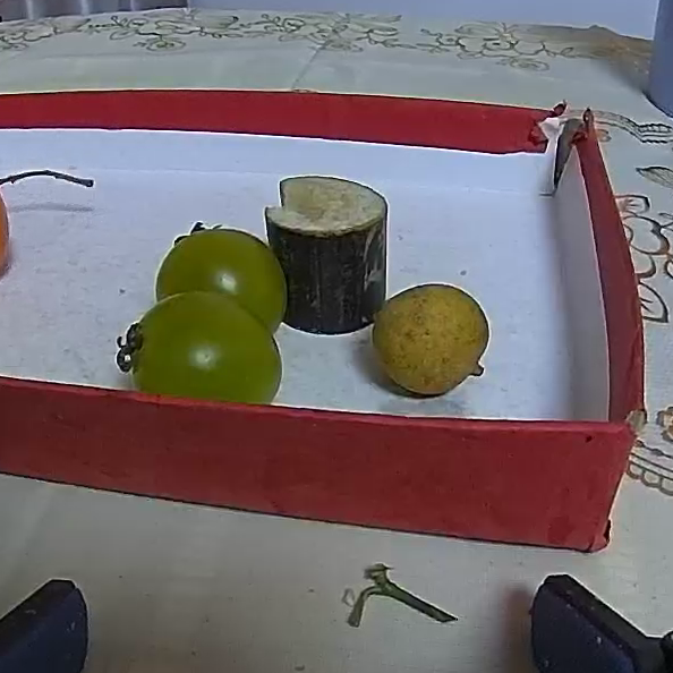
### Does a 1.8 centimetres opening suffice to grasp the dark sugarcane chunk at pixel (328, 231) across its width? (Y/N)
N.

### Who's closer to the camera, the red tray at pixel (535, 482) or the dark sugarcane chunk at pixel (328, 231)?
red tray

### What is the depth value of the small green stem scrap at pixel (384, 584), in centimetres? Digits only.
17.2

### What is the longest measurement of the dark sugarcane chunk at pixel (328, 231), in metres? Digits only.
0.047

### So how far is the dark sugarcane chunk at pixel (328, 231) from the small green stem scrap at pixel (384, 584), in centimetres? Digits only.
10.1

